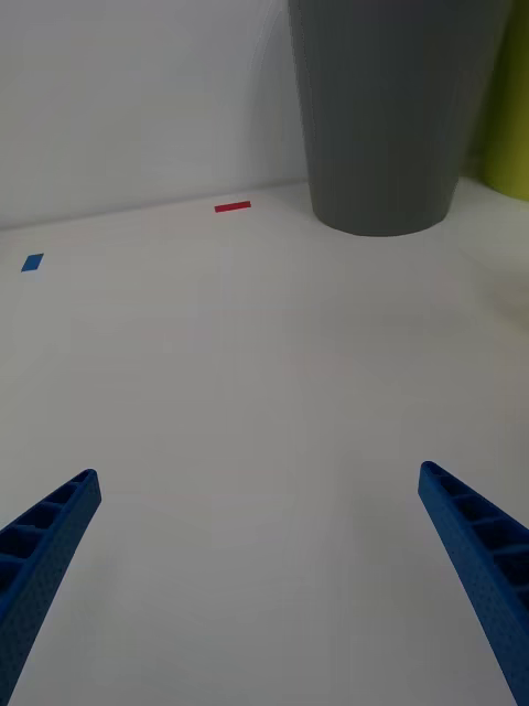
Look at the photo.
The distance between the lens and point (x=39, y=425) is 30.9 centimetres.
The distance between the lens and point (x=284, y=93) is 50.5 centimetres.
The distance between the lens and point (x=453, y=148) is 40.3 centimetres.
The distance between the lens and point (x=453, y=281) is 38.8 centimetres.
The distance between the lens and point (x=163, y=278) is 44.3 centimetres.
